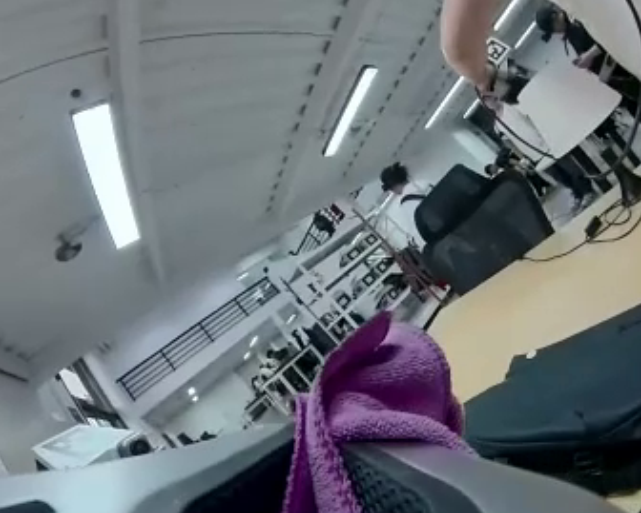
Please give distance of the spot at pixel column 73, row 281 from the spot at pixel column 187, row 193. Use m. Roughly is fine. Roughly 1.40 metres.
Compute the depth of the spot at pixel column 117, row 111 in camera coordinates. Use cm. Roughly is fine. It's roughly 148 centimetres from the lens.
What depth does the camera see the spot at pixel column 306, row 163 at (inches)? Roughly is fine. Around 144 inches.
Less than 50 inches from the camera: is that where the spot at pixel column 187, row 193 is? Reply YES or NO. NO
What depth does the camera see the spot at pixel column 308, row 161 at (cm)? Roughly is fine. It's about 363 centimetres away.
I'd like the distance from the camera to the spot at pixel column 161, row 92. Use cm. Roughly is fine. It's roughly 176 centimetres from the lens.
